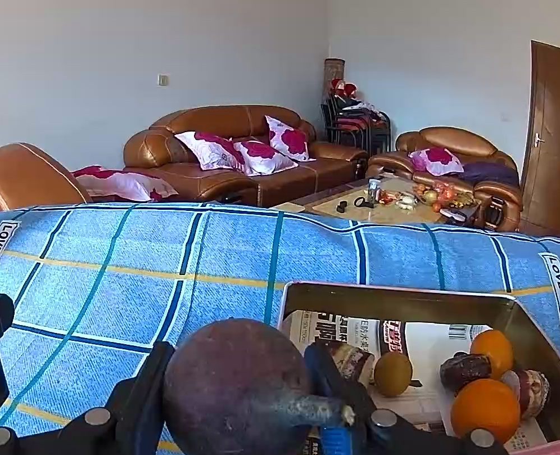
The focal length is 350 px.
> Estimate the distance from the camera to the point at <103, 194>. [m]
About 1.26 m.
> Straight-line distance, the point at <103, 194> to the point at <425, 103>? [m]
That's roughly 3.66 m.
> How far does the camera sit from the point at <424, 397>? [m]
Looks like 0.20 m.
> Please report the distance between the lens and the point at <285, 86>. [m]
Roughly 3.58 m from the viewpoint.
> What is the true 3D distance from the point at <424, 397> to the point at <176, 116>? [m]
It's about 2.61 m.
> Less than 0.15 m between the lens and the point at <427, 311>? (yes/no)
No
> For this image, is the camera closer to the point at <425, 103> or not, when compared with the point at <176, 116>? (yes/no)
No
